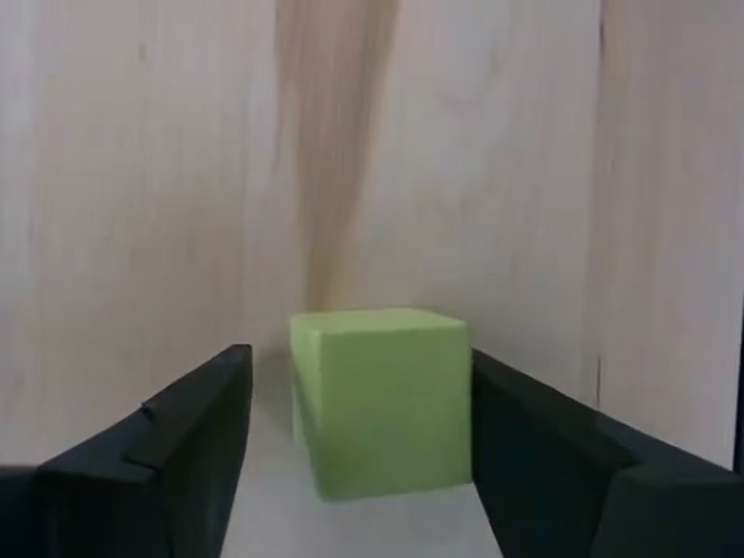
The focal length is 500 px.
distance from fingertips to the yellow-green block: 3cm
